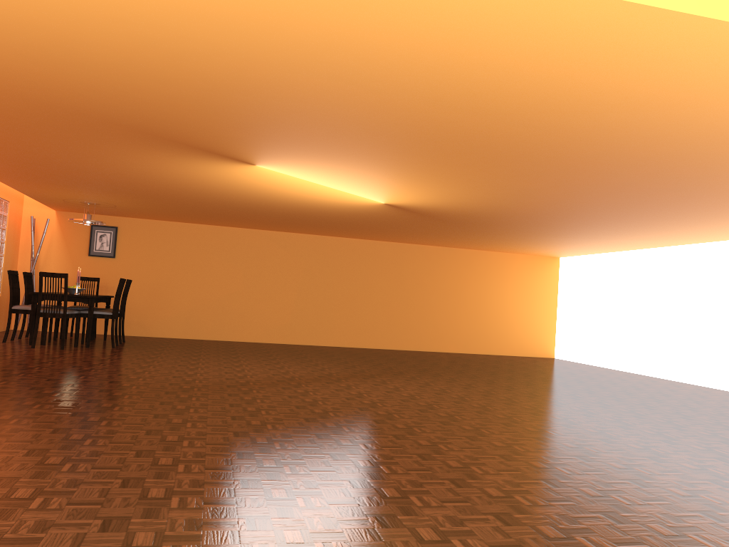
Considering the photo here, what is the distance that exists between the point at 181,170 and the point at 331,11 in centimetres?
344

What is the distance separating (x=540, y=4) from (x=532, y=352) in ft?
30.0

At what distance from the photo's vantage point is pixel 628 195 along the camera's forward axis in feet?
16.7

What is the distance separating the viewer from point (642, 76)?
261 cm

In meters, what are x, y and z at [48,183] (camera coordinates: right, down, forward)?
(-3.27, -0.93, 6.53)

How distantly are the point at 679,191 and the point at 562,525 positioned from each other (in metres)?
3.50

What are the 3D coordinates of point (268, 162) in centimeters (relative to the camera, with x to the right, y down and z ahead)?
(-73, -84, 476)

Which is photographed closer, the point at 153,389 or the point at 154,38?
the point at 154,38

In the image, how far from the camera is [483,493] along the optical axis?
2.44m

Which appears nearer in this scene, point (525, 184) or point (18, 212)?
point (525, 184)

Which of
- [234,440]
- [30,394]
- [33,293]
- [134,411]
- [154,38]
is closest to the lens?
[154,38]

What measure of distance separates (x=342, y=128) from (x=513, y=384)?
358 centimetres

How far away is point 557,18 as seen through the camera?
84.8 inches

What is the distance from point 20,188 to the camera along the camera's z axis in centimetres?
702

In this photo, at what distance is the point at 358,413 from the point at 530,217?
3454 millimetres

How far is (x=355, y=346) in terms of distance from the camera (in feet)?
32.6

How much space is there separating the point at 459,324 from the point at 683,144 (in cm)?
697

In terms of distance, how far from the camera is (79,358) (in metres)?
5.94

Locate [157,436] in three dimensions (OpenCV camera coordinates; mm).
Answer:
(-984, 777, 3003)

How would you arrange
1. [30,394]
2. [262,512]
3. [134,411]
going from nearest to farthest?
[262,512] → [134,411] → [30,394]

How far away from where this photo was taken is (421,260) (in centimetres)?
1023

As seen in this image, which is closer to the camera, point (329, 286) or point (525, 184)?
point (525, 184)

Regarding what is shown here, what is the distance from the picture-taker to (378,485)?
2451 millimetres
